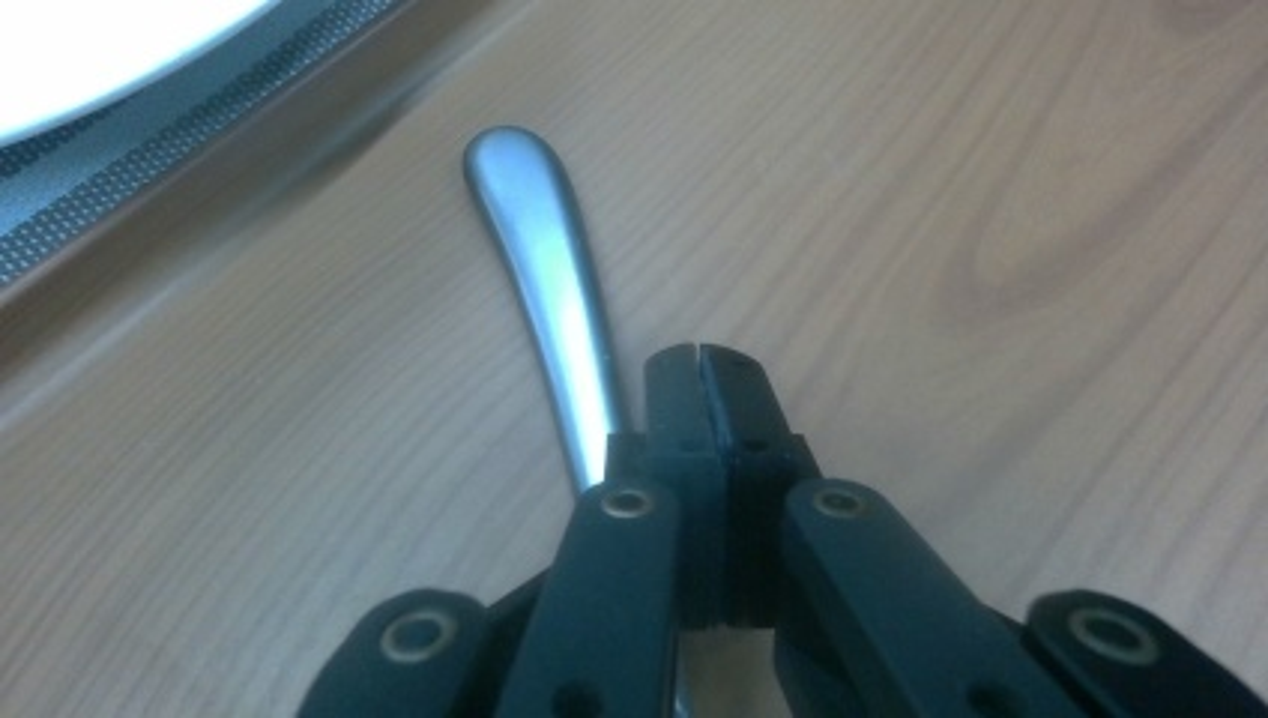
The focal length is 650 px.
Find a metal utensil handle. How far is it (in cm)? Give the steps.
Pixel: (545, 282)
Opposite edges: (524, 314), (597, 289)
Size in the image = √((597 − 524)² + (314 − 289)²) = 77 px
Actual size ≈ 1.4 cm
Depth = focal length × actual size ÷ size in the image = 650 × 1.4 ÷ 77 = 11.8 cm
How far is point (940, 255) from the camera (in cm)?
13.0
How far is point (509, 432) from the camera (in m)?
0.113
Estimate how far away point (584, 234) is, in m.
0.127
